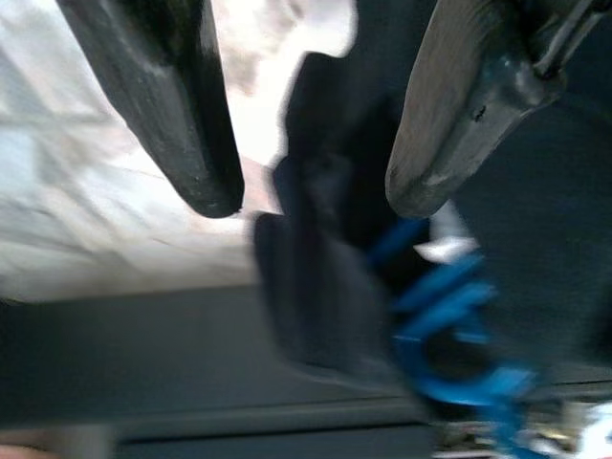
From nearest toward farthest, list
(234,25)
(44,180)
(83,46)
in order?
(83,46) < (234,25) < (44,180)

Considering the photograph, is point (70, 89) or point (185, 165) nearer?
point (185, 165)

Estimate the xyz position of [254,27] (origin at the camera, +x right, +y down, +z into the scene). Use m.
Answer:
(-0.100, -0.395, 0.723)

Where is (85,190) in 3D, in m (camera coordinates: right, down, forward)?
(-0.563, -0.115, 0.968)

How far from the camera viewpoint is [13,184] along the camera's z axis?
0.94 metres

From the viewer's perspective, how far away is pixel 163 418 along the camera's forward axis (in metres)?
0.85

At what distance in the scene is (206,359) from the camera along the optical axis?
3.026 feet

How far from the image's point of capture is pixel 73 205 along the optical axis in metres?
1.00

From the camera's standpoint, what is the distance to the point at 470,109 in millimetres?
61

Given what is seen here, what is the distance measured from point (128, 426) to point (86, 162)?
0.62 meters

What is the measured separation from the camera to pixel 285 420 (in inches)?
32.56

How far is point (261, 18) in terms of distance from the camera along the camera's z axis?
0.71 metres

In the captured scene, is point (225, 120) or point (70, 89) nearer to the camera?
point (225, 120)

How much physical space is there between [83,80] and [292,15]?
1.475 ft

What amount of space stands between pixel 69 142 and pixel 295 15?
0.58 m

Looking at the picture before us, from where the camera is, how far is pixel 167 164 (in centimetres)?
7.1

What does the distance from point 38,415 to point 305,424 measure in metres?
0.62

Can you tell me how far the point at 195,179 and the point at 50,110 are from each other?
954 mm

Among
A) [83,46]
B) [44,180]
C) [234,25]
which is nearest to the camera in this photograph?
[83,46]

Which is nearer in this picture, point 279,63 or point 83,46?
point 83,46

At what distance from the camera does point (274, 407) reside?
33.13 inches

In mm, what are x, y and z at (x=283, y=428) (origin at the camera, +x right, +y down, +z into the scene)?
(-51, 415, 822)

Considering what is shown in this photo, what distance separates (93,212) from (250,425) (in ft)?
2.23
